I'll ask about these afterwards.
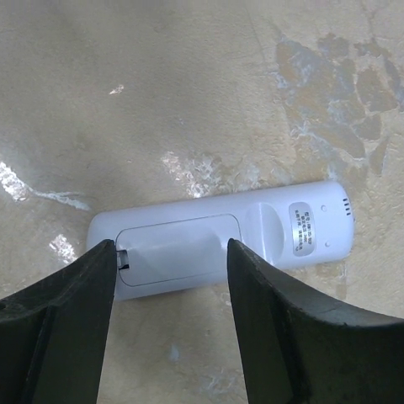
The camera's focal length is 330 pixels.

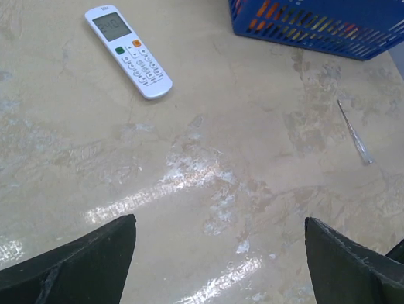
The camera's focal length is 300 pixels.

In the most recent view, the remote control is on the left.
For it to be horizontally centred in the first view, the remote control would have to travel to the left.
